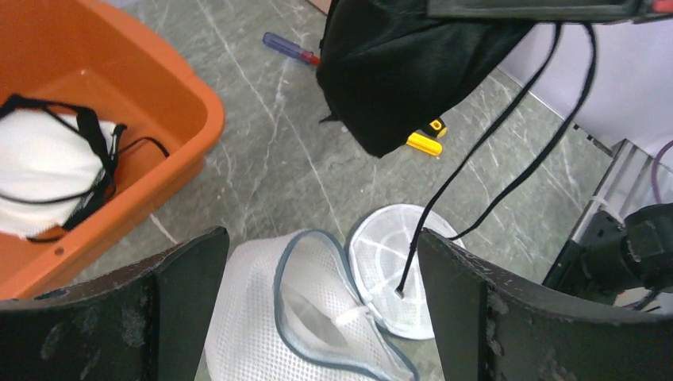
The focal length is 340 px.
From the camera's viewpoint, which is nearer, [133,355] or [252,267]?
[133,355]

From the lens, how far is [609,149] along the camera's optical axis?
0.594 metres

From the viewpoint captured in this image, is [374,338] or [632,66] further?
[632,66]

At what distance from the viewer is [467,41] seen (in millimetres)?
166

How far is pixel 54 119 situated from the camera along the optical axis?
0.352 metres

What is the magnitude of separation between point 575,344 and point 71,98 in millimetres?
537

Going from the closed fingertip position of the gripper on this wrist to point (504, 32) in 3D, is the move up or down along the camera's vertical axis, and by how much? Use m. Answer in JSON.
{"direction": "up", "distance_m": 0.093}

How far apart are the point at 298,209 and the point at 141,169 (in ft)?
0.618

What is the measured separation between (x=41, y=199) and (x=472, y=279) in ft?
1.254

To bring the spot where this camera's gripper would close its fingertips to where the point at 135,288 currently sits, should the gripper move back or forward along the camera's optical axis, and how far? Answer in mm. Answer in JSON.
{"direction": "back", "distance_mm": 68}

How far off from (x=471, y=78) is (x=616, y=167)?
56.6cm

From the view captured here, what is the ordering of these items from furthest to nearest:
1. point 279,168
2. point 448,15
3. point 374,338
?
point 279,168 → point 374,338 → point 448,15

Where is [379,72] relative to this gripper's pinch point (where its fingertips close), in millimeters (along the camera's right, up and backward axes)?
(31, 84, -40)

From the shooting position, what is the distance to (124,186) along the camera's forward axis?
15.04 inches

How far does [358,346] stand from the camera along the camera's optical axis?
12.49 inches

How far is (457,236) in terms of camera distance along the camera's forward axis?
0.446 meters

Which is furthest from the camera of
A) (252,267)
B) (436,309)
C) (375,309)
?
(375,309)

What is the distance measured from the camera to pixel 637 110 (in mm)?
565

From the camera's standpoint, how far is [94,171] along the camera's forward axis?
0.339 metres

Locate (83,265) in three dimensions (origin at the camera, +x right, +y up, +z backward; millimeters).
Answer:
(-247, -71, -333)

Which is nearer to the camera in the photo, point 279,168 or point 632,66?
point 279,168

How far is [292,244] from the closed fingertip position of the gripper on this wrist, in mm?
128

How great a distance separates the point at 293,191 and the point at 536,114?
0.452 metres

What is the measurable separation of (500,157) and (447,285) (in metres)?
0.479

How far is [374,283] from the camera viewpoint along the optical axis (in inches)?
15.14

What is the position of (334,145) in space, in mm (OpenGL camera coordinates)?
(-1, 65, -476)

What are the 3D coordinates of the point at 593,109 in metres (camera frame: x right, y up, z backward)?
(0.460, 0.148, -0.605)
